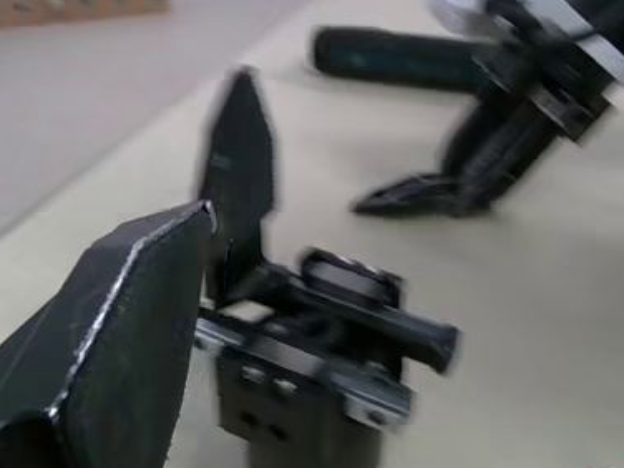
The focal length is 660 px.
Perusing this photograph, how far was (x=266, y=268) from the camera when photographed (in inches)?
8.55

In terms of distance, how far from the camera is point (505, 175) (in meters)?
0.340

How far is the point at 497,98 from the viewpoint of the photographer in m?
0.327

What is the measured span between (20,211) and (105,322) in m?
0.333

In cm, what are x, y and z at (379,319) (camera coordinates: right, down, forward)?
(2.1, 2.6, 20.6)

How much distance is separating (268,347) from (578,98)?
0.652ft

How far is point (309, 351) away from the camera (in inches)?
7.75

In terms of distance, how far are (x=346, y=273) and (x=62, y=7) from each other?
18.78 inches

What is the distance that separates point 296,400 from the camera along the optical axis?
0.624 feet

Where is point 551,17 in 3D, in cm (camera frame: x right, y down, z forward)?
(10.4, -9.4, 27.3)

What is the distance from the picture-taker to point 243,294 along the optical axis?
0.699 ft

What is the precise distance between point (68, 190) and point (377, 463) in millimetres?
247

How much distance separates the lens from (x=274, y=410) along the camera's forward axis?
196mm

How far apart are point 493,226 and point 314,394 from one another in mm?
196

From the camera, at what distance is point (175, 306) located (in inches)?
3.45

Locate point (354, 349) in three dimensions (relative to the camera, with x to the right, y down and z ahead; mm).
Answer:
(13, 35, 207)

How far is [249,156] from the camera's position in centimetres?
18.9
